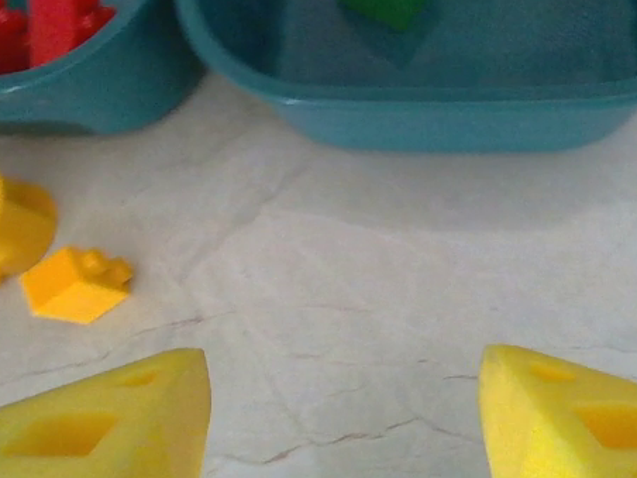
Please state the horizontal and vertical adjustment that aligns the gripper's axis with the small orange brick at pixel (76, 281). Left by 8.4 cm, down by 3.9 cm
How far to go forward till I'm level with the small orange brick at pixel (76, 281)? 7.4 cm
